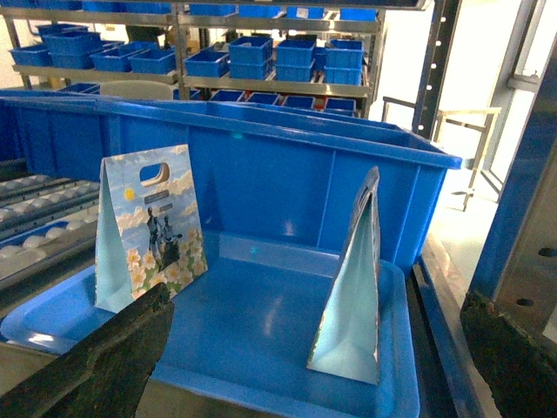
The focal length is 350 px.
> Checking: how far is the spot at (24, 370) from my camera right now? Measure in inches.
The camera is 10.4 inches from the spot at (24, 370).
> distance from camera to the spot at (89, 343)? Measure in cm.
Approximately 7.3 centimetres.
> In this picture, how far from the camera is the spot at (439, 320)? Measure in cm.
Somewhere near 36.6 centimetres.
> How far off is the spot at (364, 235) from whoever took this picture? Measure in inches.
9.9 inches from the camera.
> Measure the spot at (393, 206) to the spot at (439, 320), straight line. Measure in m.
0.139 metres or so.
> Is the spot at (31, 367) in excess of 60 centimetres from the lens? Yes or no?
no
